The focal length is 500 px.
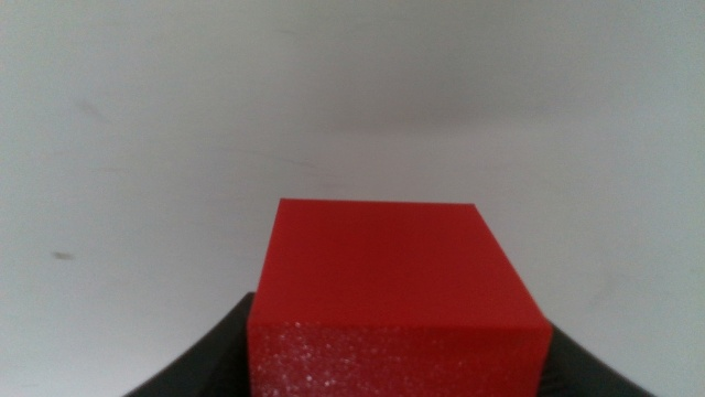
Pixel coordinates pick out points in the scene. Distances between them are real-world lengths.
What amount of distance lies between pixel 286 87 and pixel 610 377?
127mm

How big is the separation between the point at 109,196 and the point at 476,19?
141mm

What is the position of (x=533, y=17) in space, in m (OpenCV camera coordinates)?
(0.061, -0.060, 0.162)

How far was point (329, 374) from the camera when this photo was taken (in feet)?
0.27

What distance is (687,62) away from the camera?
0.17m

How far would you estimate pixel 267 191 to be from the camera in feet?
0.59

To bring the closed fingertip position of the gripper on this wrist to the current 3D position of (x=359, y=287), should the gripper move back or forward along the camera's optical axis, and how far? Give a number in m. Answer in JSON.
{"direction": "back", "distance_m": 0.031}

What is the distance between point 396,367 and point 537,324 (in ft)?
0.10

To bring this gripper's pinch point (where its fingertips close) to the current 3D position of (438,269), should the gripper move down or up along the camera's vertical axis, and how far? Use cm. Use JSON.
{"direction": "up", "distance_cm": 1.9}

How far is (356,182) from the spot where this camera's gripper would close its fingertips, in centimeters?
7.3

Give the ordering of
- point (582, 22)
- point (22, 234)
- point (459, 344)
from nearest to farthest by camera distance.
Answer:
1. point (459, 344)
2. point (582, 22)
3. point (22, 234)

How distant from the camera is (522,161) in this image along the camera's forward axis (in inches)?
7.02

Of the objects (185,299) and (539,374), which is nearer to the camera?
(539,374)

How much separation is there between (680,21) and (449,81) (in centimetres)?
7.7

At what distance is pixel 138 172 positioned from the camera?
0.584ft

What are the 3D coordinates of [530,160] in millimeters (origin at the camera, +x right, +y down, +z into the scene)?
(66, -14, 178)

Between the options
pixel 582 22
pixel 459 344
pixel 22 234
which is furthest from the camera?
pixel 22 234

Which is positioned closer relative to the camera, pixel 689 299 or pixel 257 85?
pixel 257 85

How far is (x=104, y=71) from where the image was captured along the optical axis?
0.17 metres

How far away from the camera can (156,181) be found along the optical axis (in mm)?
179

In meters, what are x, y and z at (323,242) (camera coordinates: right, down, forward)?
(-0.005, 0.009, 0.104)

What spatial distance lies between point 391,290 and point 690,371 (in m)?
0.19

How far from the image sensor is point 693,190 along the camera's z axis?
18.2 centimetres

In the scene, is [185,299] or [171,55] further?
[185,299]

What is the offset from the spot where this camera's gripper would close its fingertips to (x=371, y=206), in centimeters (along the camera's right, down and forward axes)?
(-0.1, -3.1, 0.5)

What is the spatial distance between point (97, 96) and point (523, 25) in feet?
0.47

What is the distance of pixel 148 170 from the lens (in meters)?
0.18
